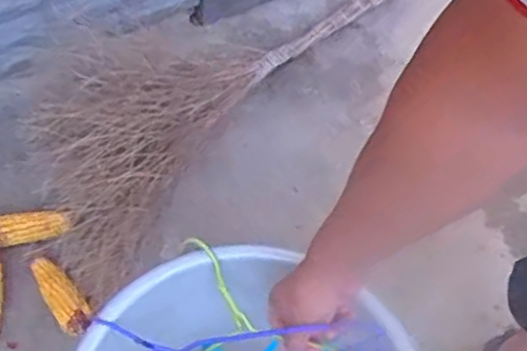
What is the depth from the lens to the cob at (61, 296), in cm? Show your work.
Edges: (36, 257), (83, 331)
Real size parallel to the image plane ≈ 12.4 cm
Size in pixels = √((83 - 36)² + (331 - 257)²) = 88 px
Focal length ≈ 630 px
Distance = focal length · real size / size in pixels = 630 · 12.4 / 88 = 88.8 cm
